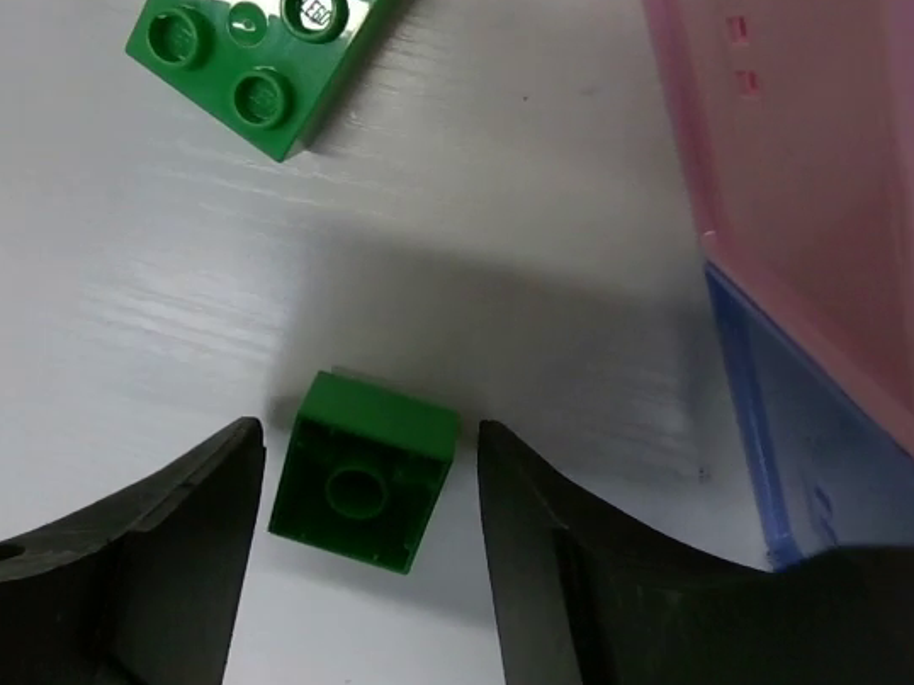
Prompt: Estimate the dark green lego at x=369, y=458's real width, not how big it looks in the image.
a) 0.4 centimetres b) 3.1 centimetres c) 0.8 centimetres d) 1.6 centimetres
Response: b

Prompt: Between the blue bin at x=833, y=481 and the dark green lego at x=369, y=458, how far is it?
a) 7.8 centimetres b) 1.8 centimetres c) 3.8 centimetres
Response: a

